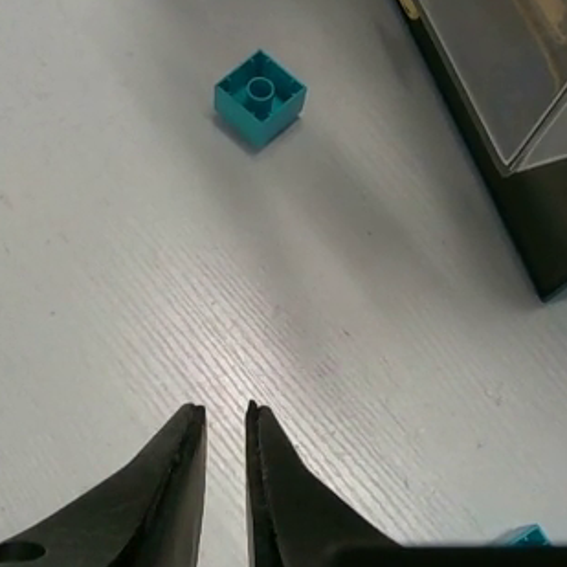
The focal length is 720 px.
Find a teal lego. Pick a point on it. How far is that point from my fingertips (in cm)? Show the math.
Where the fingertips would meet: pixel (225, 423), depth ≈ 14.9 cm
Teal lego: pixel (261, 94), depth ≈ 35.1 cm
Forward = object depth - fingertip depth = 35.1 - 14.9 = 20.2 cm
Right of the fingertips ≈ 0.9 cm
Down from the fingertips ≈ -13.8 cm
Total distance = √(forward² + right² + down²) = √(20.2² + 0.9² + (-13.8)²) = 24.5 cm
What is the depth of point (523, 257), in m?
0.342
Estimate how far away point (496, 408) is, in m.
0.323
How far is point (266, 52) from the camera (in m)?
0.373
